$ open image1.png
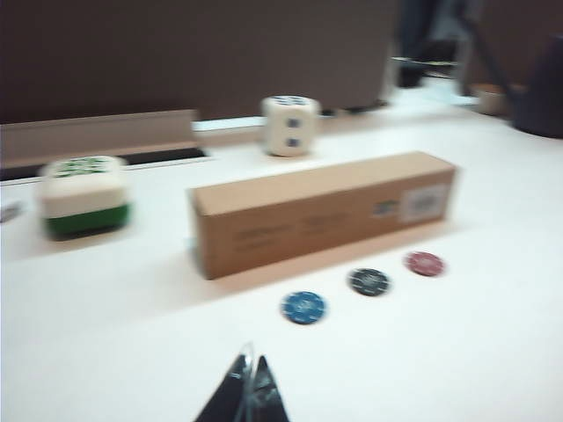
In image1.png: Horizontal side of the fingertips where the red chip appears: right
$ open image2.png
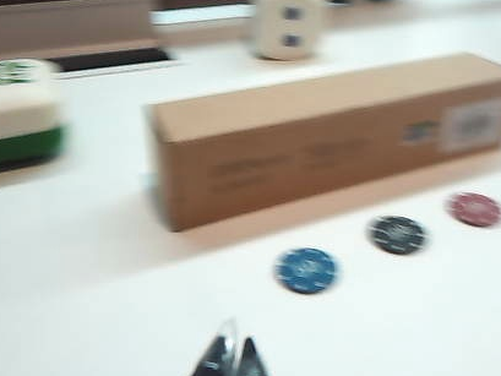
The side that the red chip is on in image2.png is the right.
